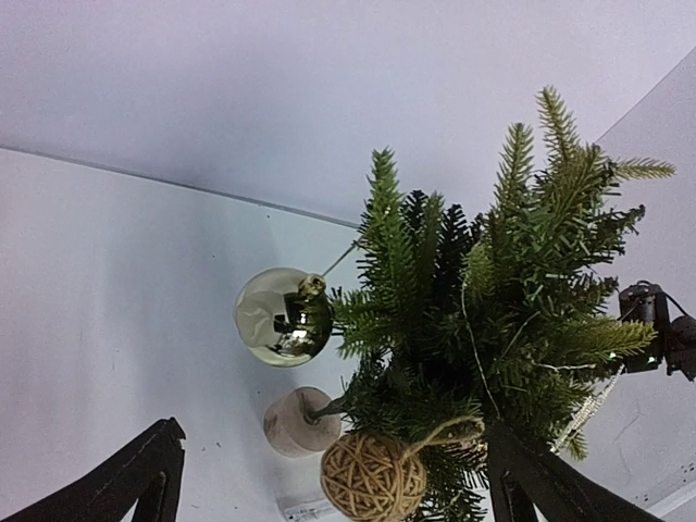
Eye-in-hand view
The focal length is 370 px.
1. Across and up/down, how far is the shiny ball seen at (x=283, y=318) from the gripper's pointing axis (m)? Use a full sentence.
The in-plane displacement from the gripper axis to the shiny ball seen at (x=283, y=318) amounts to 0.029 meters to the left and 0.024 meters down.
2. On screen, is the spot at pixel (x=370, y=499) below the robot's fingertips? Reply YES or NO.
YES.
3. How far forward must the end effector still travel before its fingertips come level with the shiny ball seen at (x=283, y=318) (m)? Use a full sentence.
The forward distance from the fingertips along the approach axis to the shiny ball seen at (x=283, y=318) is 0.096 meters.
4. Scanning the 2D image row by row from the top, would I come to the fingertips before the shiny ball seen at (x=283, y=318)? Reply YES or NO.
NO.
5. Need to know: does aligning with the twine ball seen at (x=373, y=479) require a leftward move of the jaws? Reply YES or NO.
NO
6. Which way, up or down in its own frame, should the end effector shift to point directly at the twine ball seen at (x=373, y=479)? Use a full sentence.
In gripper coordinates, the vertical direction toward the twine ball seen at (x=373, y=479) is down.
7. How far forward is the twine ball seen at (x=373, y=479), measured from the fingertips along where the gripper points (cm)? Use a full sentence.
Along the gripper's pointing direction, the twine ball seen at (x=373, y=479) lies ahead of the fingertips by 3.1 centimeters.
